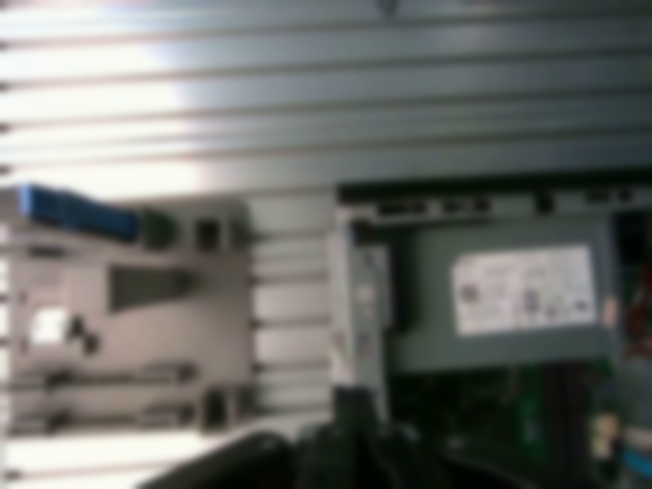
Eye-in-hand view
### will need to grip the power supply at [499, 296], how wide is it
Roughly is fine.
0.08 m

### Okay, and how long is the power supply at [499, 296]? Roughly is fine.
0.12 m

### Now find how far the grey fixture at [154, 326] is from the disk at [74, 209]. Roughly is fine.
0.15 m

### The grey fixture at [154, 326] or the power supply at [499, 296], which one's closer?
the power supply

